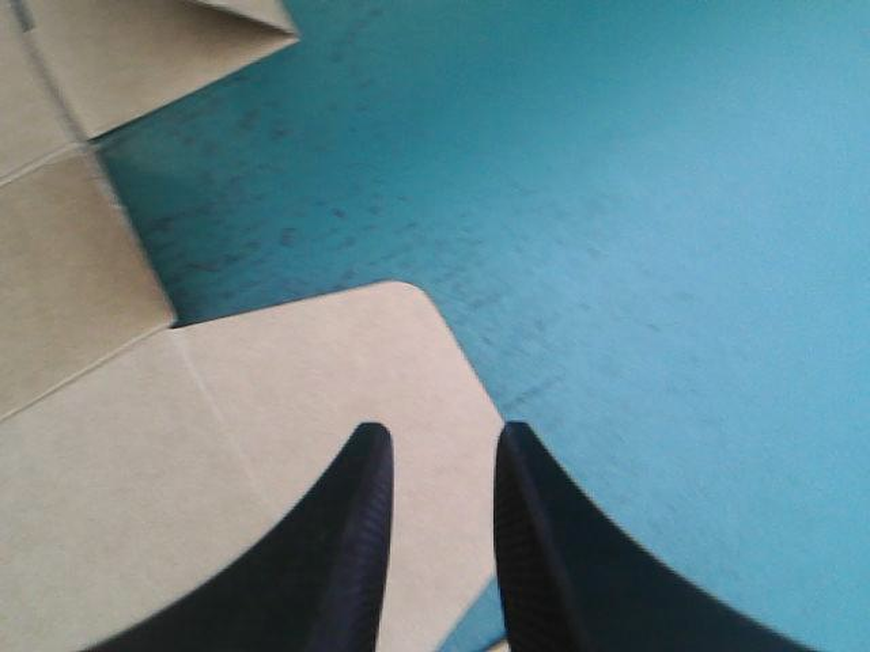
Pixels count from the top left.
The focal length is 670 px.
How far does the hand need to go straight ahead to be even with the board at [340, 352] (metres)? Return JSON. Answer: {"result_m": 0.167}
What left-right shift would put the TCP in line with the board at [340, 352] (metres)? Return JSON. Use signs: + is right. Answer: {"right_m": -0.043}
